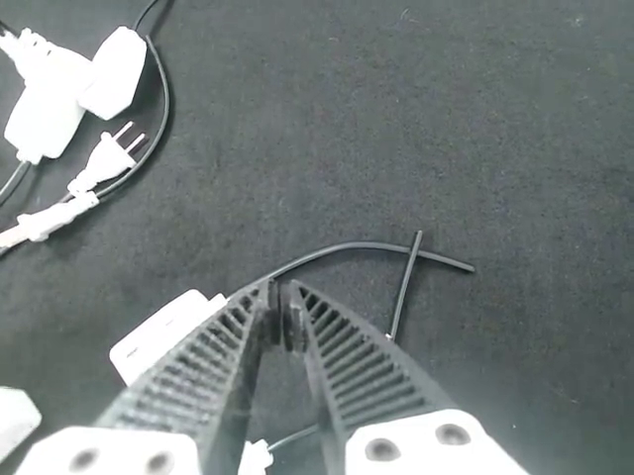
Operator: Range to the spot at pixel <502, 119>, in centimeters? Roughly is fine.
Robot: 24 centimeters.
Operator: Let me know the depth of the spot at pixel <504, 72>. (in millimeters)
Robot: 254 millimeters.
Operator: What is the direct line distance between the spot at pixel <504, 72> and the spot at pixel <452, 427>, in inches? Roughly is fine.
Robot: 9 inches.
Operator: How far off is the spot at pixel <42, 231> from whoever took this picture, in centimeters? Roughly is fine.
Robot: 24 centimeters.
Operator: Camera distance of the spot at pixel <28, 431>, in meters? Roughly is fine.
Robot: 0.21 meters.
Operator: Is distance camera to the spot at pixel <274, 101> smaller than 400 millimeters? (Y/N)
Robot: Y.
